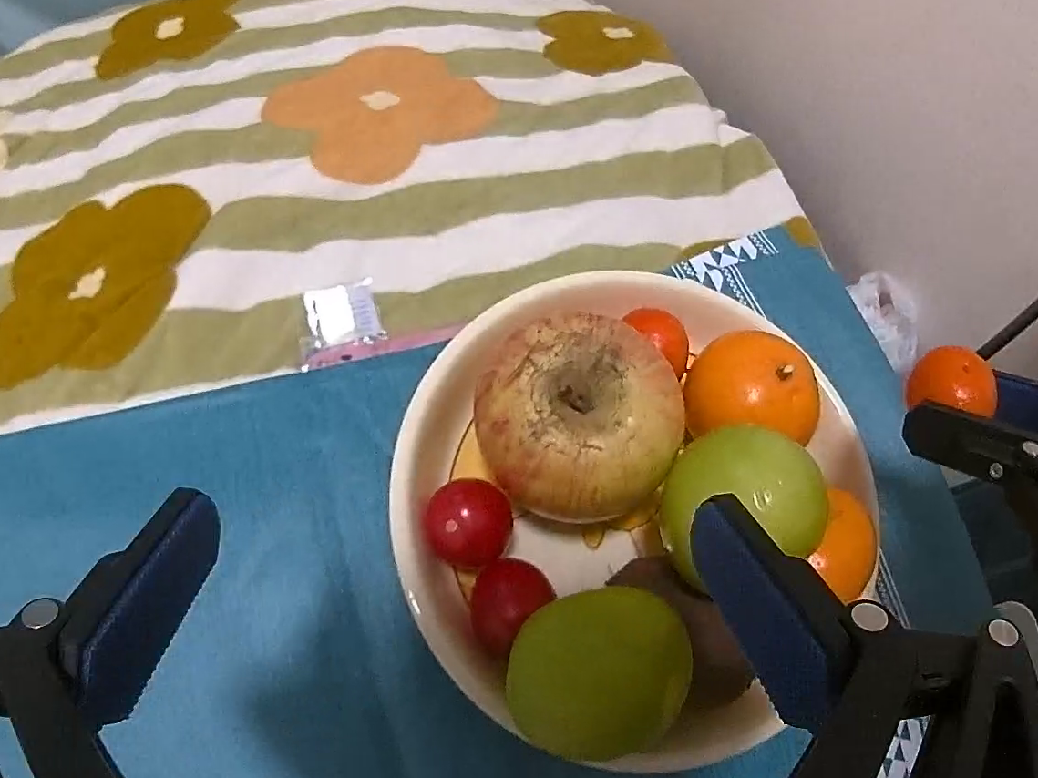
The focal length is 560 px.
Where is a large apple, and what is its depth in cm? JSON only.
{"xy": [576, 411], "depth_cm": 16.6}
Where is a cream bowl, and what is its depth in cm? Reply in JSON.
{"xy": [426, 415], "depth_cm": 19.5}
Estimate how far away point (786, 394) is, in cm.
18.5
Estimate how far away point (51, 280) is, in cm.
48.6
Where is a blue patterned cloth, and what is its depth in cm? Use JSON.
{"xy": [280, 598], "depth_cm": 18.5}
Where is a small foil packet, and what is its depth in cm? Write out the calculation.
Pixel: (341, 311)
Edges: (308, 326), (377, 308)
Size in pixels = √((377 − 308)² + (326 − 308)²) = 71 px
Physical size ≈ 6.2 cm
Distance = focal length × physical size / size in pixels = 560 × 6.2 / 71 = 48.9 cm
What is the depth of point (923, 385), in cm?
13.6
